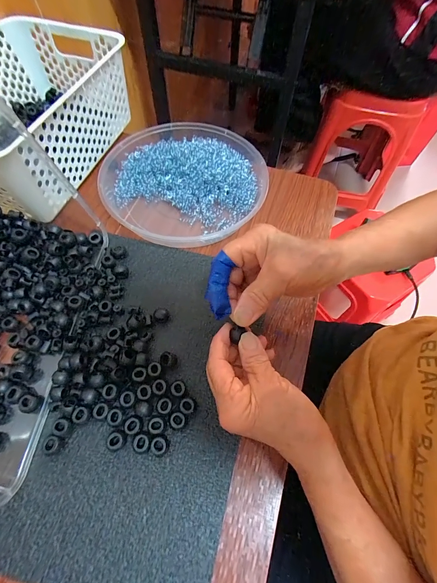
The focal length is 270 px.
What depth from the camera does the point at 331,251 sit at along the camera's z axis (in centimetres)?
22.7

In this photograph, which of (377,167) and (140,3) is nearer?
(140,3)

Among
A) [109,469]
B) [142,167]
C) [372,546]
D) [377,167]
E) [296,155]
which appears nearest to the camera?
[372,546]

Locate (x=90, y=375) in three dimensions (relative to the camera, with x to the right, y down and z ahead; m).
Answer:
(-0.128, 0.085, 0.265)

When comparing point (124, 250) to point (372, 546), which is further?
point (124, 250)

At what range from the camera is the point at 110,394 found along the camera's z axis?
0.259 m

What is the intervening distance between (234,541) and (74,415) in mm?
182

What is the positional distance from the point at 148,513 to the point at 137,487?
22mm

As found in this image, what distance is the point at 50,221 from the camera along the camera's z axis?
1.233 feet

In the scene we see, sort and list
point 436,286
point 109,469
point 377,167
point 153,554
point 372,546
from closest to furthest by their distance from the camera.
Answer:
point 372,546 → point 153,554 → point 109,469 → point 436,286 → point 377,167

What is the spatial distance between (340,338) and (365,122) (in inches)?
29.06

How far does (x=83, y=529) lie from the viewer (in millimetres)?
217

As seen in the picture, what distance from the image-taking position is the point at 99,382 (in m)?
0.263

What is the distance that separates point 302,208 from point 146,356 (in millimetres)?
321

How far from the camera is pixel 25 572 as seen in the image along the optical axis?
0.204 meters

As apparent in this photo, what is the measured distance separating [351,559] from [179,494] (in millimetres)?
139

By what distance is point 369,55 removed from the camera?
0.698 meters

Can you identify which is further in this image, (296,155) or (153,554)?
(296,155)

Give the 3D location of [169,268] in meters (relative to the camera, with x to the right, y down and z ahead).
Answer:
(-0.062, -0.028, 0.344)

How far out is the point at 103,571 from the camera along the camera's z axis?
204mm

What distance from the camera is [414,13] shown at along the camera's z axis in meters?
0.641

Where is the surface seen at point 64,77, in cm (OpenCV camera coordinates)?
(-27.1, -37.5, 48.4)

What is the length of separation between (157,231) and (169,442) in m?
0.267
